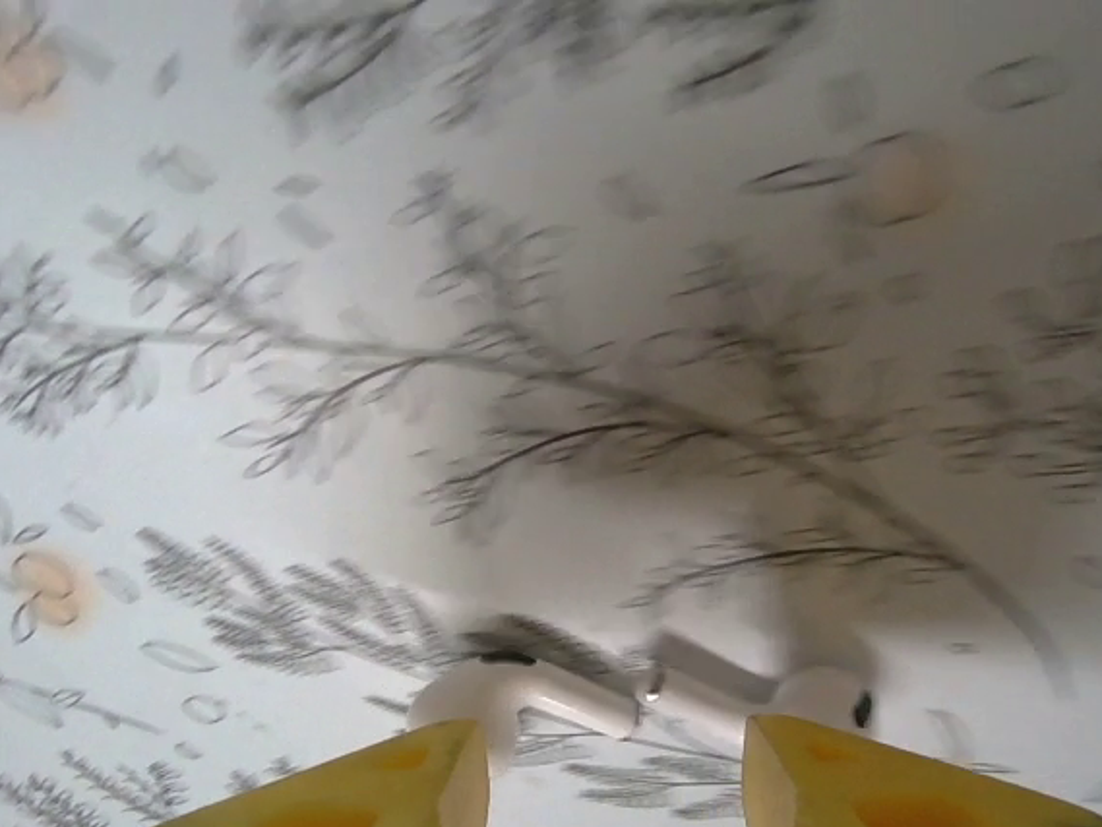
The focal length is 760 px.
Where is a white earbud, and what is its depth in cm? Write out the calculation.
Pixel: (826, 696)
Edges: (657, 711), (870, 711)
Span in pixels = 870 - 657 = 213 px
True span: about 3.1 cm
Distance from the camera = focal length * true span / span in pixels = 760 * 3.1 / 213 = 11.1 cm
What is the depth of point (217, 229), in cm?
8.8
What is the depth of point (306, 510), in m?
0.105
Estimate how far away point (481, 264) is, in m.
0.087
